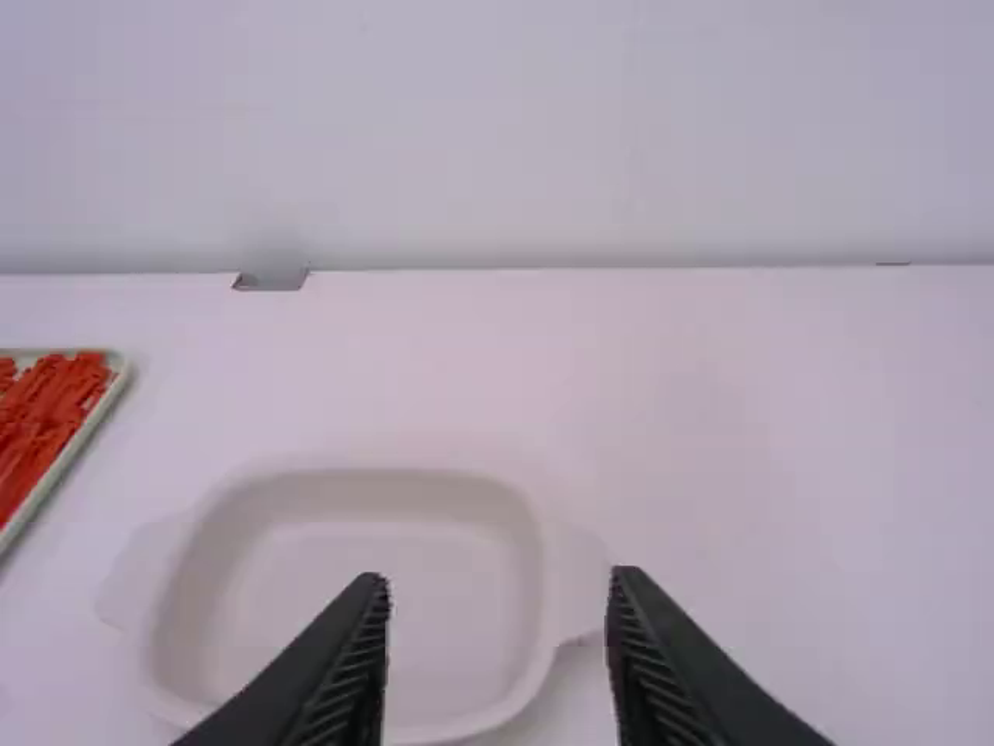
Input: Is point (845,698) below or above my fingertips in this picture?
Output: Below
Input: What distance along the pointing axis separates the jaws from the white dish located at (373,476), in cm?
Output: 21.3 cm
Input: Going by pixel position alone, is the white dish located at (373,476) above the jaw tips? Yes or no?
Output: Yes
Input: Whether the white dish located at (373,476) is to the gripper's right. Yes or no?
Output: No
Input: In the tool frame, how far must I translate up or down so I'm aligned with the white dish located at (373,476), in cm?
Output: Down: 12.4 cm
